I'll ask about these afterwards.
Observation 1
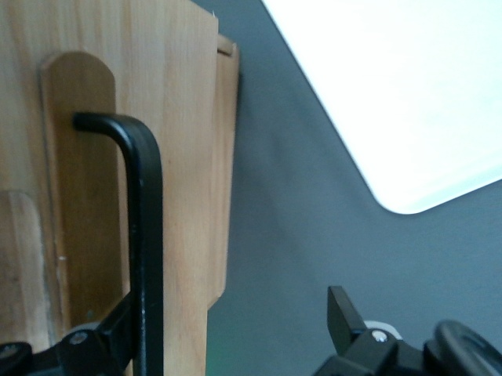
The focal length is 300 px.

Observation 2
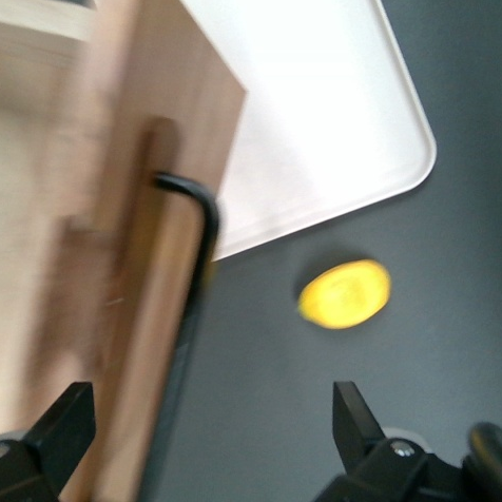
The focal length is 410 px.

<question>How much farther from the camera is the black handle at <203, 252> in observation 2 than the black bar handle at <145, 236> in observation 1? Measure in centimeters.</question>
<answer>6 centimetres</answer>
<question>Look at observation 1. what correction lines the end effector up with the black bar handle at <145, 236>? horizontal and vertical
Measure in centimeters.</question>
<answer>left: 3 centimetres / up: 4 centimetres</answer>
